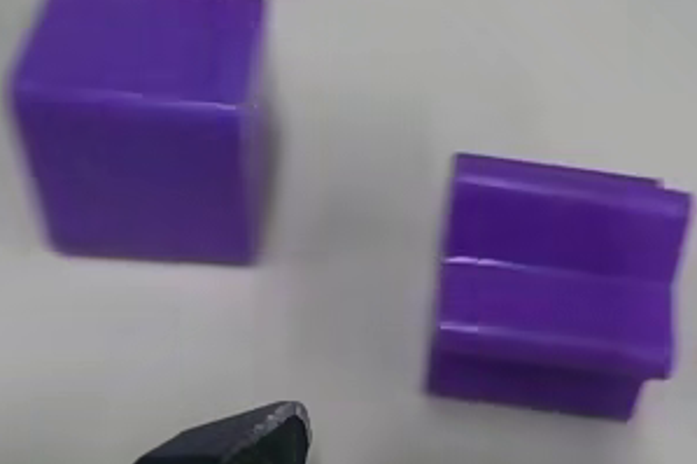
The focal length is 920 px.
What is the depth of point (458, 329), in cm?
11.5
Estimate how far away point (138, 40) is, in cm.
12.1
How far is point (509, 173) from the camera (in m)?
0.117
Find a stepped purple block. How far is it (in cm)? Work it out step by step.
Location: (558, 257)
Edge pixels: (544, 409), (576, 171)
Size in pixels = √((576 - 544)² + (409 - 171)²) = 240 px
Physical size ≈ 3.3 cm
Depth = focal length × physical size / size in pixels = 920 × 3.3 / 240 = 12.7 cm
